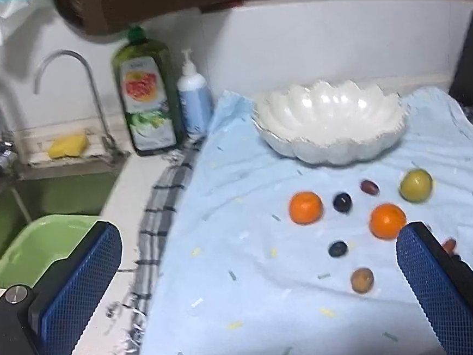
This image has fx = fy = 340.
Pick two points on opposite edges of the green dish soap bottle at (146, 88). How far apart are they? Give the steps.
Physical span ≈ 11.2 cm
Edges: (118, 96), (175, 82)
Apparent span = √((175 - 118)² + (96 - 82)²) = 59 px
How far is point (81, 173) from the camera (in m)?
0.647
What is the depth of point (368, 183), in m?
0.464
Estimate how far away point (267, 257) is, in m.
0.374
